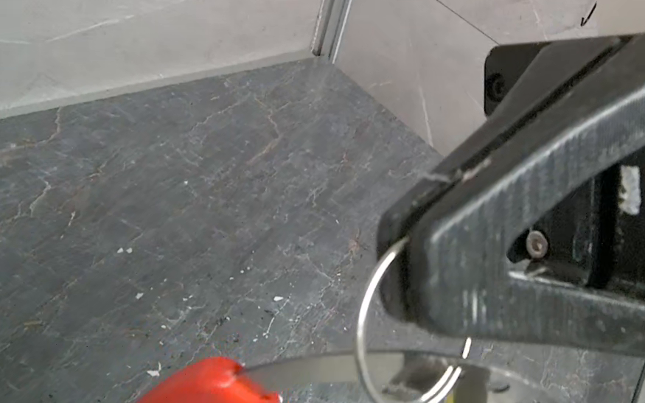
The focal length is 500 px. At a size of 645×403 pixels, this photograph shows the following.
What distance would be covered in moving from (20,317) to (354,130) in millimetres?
463

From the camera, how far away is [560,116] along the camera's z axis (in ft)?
0.24

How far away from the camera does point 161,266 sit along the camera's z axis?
0.54 metres

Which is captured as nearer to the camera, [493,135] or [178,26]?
[493,135]

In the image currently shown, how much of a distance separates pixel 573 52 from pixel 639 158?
2.6 centimetres

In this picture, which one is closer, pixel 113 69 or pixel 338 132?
pixel 113 69

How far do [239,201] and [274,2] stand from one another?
351 millimetres

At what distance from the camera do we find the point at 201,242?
0.57 m

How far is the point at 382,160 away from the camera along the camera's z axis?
0.75m

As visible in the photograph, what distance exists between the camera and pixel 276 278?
21.90 inches

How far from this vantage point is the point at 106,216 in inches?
22.24

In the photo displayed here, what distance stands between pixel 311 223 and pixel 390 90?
1.247 ft

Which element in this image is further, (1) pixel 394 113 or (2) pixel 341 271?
(1) pixel 394 113

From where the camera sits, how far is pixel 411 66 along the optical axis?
2.809 ft

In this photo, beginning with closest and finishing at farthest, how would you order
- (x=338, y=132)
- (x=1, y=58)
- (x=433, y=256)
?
(x=433, y=256) < (x=1, y=58) < (x=338, y=132)

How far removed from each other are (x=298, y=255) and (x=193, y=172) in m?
0.16

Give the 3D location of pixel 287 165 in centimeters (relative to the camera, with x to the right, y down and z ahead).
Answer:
(-3.9, -4.5, 68.7)

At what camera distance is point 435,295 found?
0.212ft

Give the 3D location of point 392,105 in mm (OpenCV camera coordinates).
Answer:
(135, -167, 914)

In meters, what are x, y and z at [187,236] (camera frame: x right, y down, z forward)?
(-0.132, 0.033, 0.571)

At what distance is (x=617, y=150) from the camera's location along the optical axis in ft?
0.24

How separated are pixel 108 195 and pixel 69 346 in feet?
0.54

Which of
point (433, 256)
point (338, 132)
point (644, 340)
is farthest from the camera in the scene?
point (338, 132)
